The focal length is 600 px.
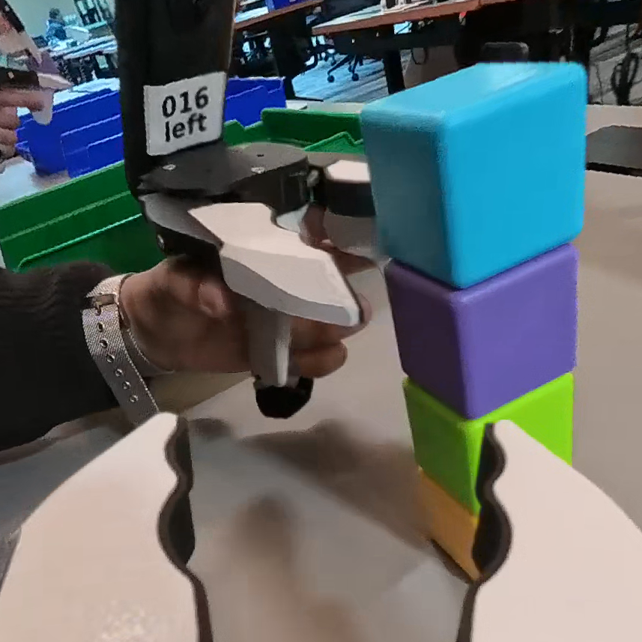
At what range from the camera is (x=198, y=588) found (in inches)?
3.03

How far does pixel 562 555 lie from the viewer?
0.273ft

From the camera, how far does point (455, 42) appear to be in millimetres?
2562

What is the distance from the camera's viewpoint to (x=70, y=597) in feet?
0.248

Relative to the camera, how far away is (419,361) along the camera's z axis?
188 mm

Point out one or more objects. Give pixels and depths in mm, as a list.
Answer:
- blue cube [471,171]: 147 mm
- green cube [443,435]: 191 mm

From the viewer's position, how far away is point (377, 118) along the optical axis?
0.537 feet

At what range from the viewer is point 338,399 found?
1.181 ft

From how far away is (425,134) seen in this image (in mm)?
147
